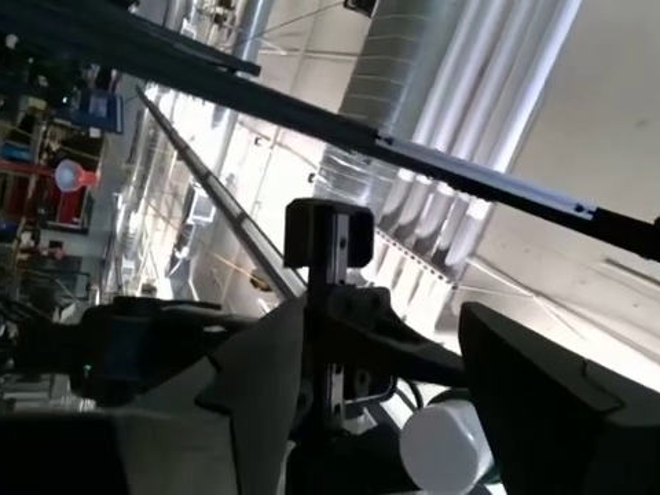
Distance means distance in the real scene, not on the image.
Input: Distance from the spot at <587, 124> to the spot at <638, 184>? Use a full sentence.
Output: The Euclidean distance from the spot at <638, 184> to the spot at <587, 124> measures 41 cm.
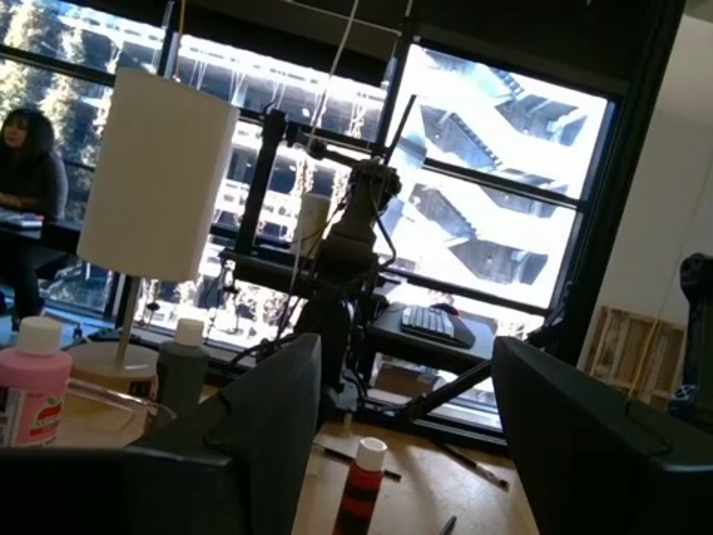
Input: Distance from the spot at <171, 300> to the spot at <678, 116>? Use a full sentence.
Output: The Euclidean distance from the spot at <678, 116> to the spot at <171, 300> measures 349 cm.
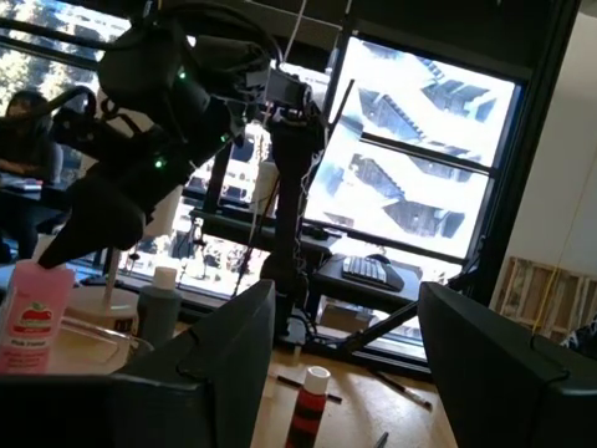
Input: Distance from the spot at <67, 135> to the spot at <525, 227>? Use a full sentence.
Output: The Euclidean distance from the spot at <525, 227> to the spot at <67, 135> measures 353 cm.
